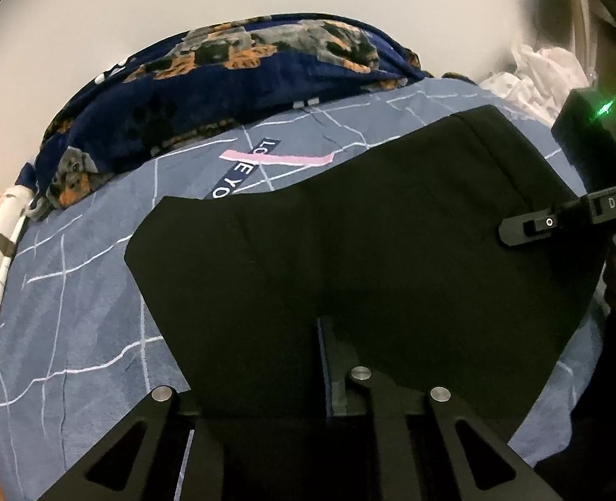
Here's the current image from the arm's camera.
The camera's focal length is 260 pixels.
Is the spot at pixel (311,164) less than 10 cm from the camera?
[A] Yes
[B] No
[B]
What's the spatial distance between the spot at pixel (311,164) and the spot at pixel (197,419)?
[A] 24.4 cm
[B] 40.4 cm
[C] 67.0 cm
[A]
Who is nearer to the camera, the spot at pixel (470,399) or the spot at pixel (345,125)?
[A] the spot at pixel (345,125)
[B] the spot at pixel (470,399)
[B]
Which sits in front relative to the camera, the spot at pixel (196,174) or the spot at pixel (207,122)?
[A] the spot at pixel (207,122)
[B] the spot at pixel (196,174)
[B]
